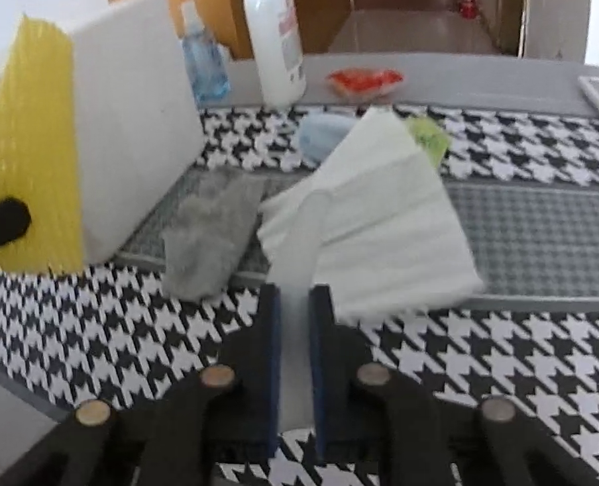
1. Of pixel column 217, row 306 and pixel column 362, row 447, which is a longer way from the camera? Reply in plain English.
Looking at pixel column 217, row 306 and pixel column 362, row 447, the one further back is pixel column 217, row 306.
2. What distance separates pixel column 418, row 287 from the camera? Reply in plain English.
Along the camera's viewing axis, pixel column 418, row 287 is 21.8 cm out.
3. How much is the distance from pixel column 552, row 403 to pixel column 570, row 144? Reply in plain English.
Straight-line distance, pixel column 552, row 403 to pixel column 570, row 144: 25.3 cm.
